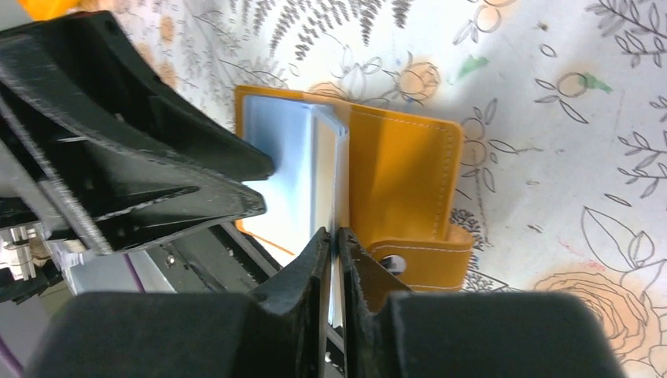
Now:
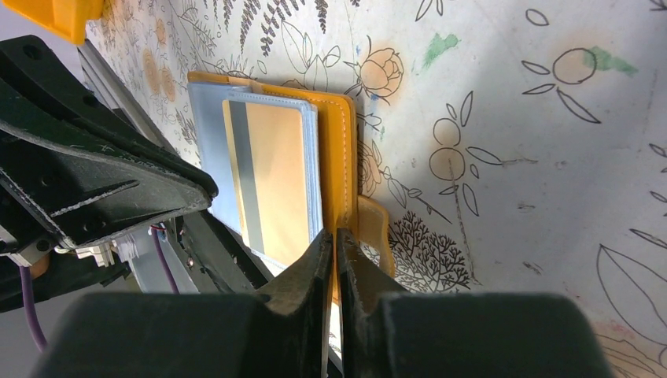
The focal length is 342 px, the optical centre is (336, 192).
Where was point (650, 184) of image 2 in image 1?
[618, 163]
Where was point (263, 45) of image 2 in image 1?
[297, 51]
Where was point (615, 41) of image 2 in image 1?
[599, 70]
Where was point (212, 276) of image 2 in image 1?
[198, 272]
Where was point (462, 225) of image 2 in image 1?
[480, 200]
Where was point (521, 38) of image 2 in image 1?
[536, 64]
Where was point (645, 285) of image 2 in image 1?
[613, 232]
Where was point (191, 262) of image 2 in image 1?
[172, 259]
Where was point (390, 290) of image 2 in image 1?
on the gripper
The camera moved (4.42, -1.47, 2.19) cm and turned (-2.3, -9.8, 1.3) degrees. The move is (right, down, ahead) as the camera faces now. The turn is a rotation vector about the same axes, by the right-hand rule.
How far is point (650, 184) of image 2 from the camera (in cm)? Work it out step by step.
Same point in image 1: (618, 163)
Lens distortion: small
Corrected for the turn = (618, 163) rotated by (2.3, 9.8, -1.3) degrees = (735, 134)
Shift in x = 735 - 650 = 85 px
Pixels from centre = 735 - 336 = 399 px
Depth = (focal length * move right - pixels from centre * move ahead) / shift = (342 * 4.42 - 399 * 2.19) / 85 = (1511.64 - 873.81) / 85 = 637.83 / 85 = 7.5 cm
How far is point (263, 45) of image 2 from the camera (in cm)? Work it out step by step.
Same point in image 1: (297, 51)
Lens distortion: small
Corrected for the turn = (297, 51) rotated by (2.3, 9.8, -1.3) degrees = (352, 36)
Shift in x = 352 - 263 = 89 px
Pixels from centre = 352 - 336 = 16 px
Depth = (focal length * move right - pixels from centre * move ahead) / shift = (342 * 4.42 - 16 * 2.19) / 89 = (1511.64 - 35.04) / 89 = 1476.6 / 89 = 16.6 cm
